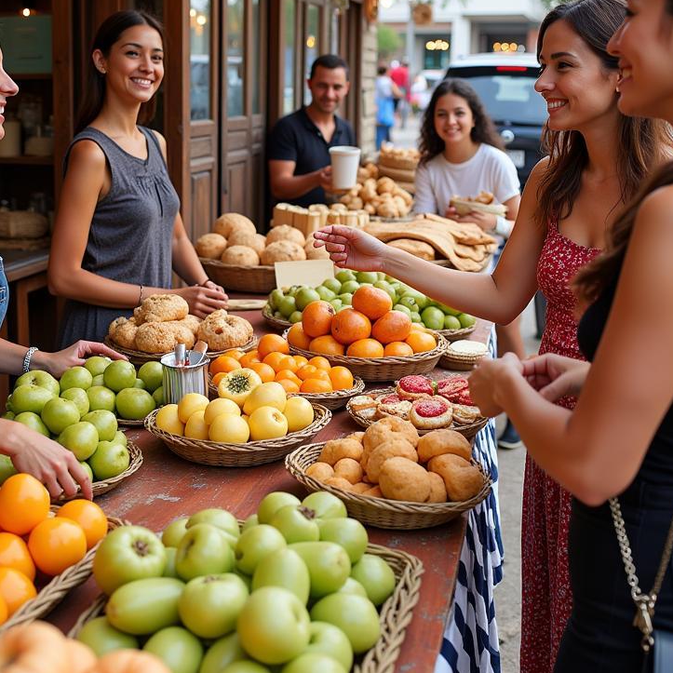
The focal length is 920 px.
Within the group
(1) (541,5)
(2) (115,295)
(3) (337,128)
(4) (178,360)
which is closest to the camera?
(4) (178,360)

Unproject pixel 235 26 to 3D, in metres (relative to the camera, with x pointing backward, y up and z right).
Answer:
(-7.24, 2.48, -0.81)

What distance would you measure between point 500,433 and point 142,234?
3235mm

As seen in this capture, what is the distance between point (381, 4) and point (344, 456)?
1081cm

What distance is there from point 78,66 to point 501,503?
3699 mm

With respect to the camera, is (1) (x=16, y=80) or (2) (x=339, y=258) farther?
(1) (x=16, y=80)

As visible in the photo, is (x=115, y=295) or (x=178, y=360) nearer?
(x=178, y=360)

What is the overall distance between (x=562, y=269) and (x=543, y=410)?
1144 mm

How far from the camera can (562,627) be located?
2.46m

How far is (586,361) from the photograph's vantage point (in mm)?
1921

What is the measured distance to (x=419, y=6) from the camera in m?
13.9

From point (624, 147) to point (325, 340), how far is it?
1.09 m

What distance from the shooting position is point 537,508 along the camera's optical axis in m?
2.60

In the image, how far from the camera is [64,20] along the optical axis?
554 centimetres

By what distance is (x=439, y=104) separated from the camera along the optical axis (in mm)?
5604

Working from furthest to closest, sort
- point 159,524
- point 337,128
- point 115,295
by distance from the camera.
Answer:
1. point 337,128
2. point 115,295
3. point 159,524

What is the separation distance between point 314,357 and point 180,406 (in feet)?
2.20

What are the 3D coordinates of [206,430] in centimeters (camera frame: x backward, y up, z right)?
(-225, -23, -32)

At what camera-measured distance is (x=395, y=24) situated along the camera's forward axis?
62.5 meters

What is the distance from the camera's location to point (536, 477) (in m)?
2.59

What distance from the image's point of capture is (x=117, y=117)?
349 centimetres

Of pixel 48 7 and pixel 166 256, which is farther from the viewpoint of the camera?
pixel 48 7

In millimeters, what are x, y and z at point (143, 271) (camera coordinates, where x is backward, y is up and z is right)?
(-3557, 254, -753)
